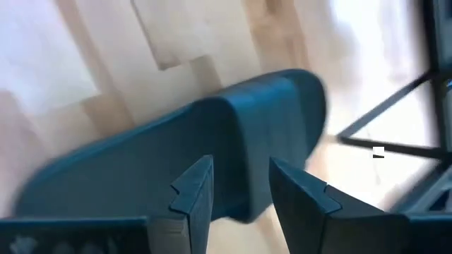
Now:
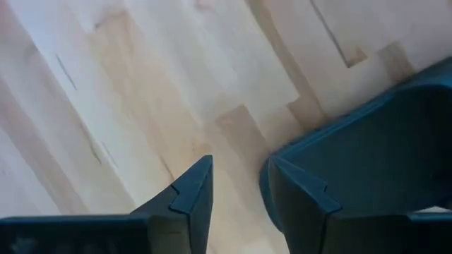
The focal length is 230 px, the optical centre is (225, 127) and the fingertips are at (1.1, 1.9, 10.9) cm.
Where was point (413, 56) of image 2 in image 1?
[222, 71]
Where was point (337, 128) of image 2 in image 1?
[136, 131]
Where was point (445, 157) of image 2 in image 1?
[234, 168]
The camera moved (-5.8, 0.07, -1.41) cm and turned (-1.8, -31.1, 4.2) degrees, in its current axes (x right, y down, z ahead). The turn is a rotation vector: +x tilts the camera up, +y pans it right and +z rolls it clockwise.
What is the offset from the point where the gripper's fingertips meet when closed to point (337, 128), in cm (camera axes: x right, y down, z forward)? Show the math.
Same point in image 1: (136, 131)
Lens distortion: small
With the camera's turn undone = (136, 131) rotated by (1.8, 31.1, -4.2) degrees = (265, 125)
Disparity in x = 265 − 337 = -72 px
Pixels from centre = 265 − 225 = 40 px
Depth = (focal length × move right − pixels from centre × move ahead) / disparity = (230 × (-5.8) − 40 × (-1.41)) / (-72) = (-1334 − (-56.4)) / (-72) = -1277.6 / (-72) = 17.7 cm
Right of the camera = (x − centre x) × depth / focal length = (337 − 225) × 17.7 / 230 = 8.6 cm
Down from the camera = (y − centre y) × depth / focal length = (128 − 127) × 17.7 / 230 = 0.1 cm
From the fingertips = (right, down, depth) − fingertips = (8.6, 0.1, 17.7) − (1.1, 1.9, 10.9) = (7.5, -1.8, 6.8) cm
Between the fingers? no
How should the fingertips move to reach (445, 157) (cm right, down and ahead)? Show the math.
Same point in image 1: (234, 168)
Lens distortion: small
With the camera's turn undone = (234, 168) rotated by (1.8, 31.1, -4.2) degrees = (379, 162)
Disparity in x = 379 − 445 = -66 px
Pixels from centre = 379 − 225 = 154 px
Depth = (focal length × move right − pixels from centre × move ahead) / disparity = (230 × (-5.8) − 154 × (-1.41)) / (-66) = (-1334 − (-217.14)) / (-66) = -1116.86 / (-66) = 16.9 cm
Right of the camera ≈ 16.4 cm
Down from the camera ≈ 2.2 cm
From the fingertips = (right, down, depth) − fingertips = (16.4, 2.2, 16.9) − (1.1, 1.9, 10.9) = (15.3, 0.3, 6.0) cm
Between the fingers? no
